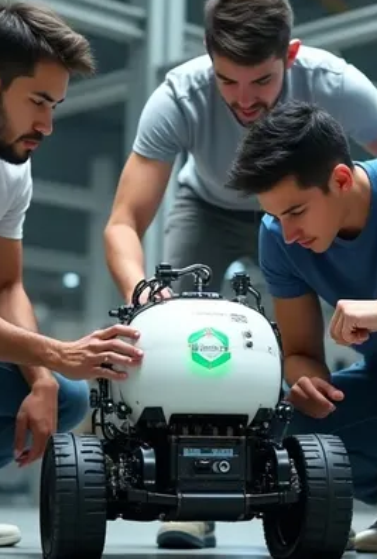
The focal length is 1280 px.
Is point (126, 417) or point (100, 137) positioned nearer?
point (126, 417)

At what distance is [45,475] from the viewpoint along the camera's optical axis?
1.73 metres

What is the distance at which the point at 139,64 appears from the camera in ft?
13.8

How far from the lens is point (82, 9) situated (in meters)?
4.09

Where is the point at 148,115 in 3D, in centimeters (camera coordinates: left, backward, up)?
(7, -231, 30)

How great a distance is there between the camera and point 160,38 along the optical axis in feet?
13.9

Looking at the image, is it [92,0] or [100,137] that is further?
[100,137]

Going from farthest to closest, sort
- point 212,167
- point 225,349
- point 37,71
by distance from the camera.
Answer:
point 212,167 > point 37,71 > point 225,349

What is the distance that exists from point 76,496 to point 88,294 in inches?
193

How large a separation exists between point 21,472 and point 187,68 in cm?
358

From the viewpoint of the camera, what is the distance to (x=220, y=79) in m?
2.14

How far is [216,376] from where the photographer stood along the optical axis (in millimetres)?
1634

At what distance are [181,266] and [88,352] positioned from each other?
82cm

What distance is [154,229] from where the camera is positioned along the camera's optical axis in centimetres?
400

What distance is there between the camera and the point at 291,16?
218cm

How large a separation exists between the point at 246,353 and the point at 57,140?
16.9 ft

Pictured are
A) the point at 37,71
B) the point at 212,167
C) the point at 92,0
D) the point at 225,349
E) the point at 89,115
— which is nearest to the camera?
the point at 225,349

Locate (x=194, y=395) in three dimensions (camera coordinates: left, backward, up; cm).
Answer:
(-1, -164, -15)

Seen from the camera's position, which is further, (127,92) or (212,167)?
(127,92)

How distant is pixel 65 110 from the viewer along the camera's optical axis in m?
4.77

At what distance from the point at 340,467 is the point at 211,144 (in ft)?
2.70

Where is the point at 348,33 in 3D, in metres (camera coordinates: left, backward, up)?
(-0.49, -3.88, 0.75)

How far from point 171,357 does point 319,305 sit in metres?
0.52
